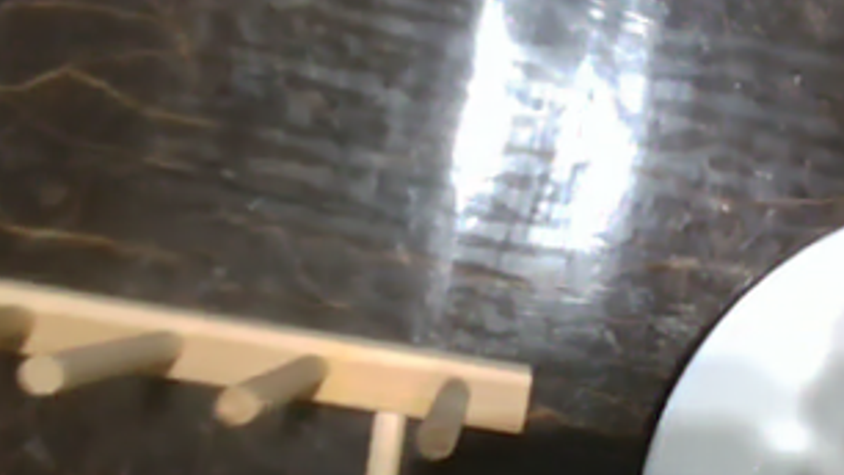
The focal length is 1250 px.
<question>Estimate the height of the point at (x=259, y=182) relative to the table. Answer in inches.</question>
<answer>0.0</answer>
